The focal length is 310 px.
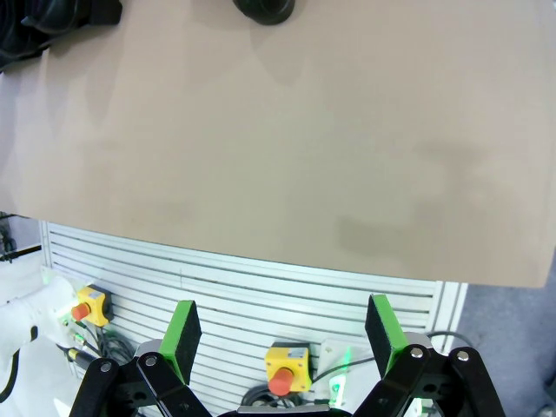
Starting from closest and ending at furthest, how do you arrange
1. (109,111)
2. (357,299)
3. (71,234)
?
(109,111) → (357,299) → (71,234)

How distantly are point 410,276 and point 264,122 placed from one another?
25.7cm

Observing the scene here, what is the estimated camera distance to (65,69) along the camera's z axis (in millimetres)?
453

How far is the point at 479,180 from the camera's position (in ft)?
1.022

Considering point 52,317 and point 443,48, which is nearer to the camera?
point 443,48

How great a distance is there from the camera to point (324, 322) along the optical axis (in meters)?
0.540

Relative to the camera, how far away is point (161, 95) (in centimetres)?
40.5

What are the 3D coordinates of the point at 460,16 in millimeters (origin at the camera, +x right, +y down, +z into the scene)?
(220, -240, 281)

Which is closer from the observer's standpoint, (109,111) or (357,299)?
(109,111)

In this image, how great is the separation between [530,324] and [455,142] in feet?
4.586

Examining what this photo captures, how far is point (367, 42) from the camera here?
0.321 meters

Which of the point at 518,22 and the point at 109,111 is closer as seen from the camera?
the point at 518,22

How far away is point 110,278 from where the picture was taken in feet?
2.233

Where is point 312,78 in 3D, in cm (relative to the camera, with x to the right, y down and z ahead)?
(4.1, -16.0, 34.7)

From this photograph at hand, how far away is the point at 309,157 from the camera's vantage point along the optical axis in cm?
36.4

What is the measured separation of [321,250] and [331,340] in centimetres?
24.9

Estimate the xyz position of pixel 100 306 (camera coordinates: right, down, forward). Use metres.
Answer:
(-0.424, 0.219, 0.651)

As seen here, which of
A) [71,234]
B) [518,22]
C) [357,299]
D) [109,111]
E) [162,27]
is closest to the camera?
[518,22]

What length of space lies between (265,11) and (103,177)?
1.155 ft

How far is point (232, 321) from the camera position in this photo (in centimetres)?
59.6

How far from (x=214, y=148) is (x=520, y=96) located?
39.5 centimetres

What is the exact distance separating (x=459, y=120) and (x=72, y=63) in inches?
24.59

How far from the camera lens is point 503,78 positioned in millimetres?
280
